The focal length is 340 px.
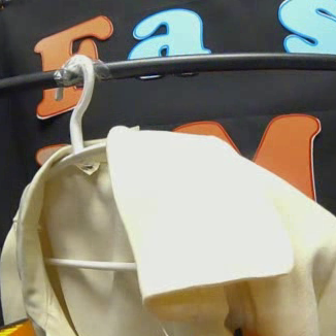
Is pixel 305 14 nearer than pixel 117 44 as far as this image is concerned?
Yes

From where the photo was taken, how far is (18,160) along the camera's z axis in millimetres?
1045

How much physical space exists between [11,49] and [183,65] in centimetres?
106.3

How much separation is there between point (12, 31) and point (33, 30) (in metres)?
0.114

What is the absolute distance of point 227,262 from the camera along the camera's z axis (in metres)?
0.119

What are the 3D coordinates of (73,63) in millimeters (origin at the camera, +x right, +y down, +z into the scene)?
(-93, -112, 291)

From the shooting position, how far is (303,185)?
2.527 ft

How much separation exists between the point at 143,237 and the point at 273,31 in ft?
2.902

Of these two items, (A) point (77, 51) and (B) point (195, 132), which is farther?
(A) point (77, 51)

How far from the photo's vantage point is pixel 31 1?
3.520 ft

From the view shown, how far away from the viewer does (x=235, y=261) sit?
0.119 meters

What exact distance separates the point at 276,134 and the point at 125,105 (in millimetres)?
432

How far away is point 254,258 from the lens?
0.393 feet

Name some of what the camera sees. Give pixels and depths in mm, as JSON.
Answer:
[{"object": "shirt", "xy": [203, 235], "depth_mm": 130}]

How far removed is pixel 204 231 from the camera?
132mm

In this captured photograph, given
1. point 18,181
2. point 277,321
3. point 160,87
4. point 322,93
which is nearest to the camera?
point 277,321

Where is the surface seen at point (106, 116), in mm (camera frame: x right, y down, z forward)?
(-181, -167, 936)

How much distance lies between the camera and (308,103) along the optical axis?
777mm
